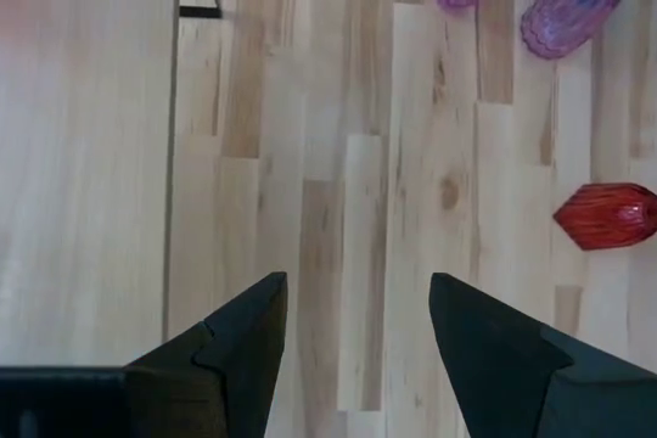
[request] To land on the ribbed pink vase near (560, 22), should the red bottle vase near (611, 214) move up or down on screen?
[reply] Up.
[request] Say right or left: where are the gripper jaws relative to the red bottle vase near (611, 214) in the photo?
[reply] Left.
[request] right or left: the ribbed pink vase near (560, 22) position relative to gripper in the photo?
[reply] Right.
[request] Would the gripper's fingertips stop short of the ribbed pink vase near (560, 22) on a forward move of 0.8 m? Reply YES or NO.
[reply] NO.
